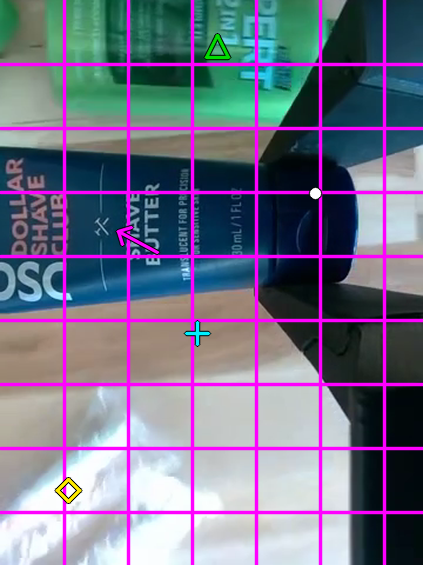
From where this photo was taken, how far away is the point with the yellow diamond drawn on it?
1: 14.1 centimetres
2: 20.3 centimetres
1

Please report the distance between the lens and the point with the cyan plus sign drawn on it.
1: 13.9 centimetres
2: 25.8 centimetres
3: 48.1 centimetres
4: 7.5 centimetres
1

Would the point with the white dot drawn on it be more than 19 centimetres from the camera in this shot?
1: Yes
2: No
2

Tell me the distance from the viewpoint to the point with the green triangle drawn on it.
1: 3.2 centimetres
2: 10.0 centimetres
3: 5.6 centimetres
2

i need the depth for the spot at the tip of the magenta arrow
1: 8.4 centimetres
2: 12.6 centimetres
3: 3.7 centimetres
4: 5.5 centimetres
1

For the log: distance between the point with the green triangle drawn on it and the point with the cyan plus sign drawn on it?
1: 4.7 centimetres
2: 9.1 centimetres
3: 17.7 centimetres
2

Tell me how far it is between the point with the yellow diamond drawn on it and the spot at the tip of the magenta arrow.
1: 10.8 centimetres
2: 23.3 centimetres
1

